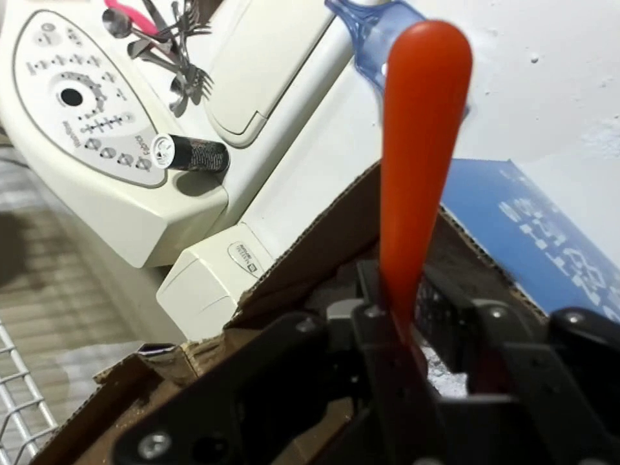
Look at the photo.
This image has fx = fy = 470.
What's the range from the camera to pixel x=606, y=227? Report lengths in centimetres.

38.2

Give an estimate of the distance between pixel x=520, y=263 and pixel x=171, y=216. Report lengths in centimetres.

47.7

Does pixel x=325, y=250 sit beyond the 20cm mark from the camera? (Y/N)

Y

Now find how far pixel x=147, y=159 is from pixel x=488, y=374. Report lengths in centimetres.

61.5

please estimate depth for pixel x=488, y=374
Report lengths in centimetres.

10.2

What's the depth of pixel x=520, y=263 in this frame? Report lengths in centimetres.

22.2

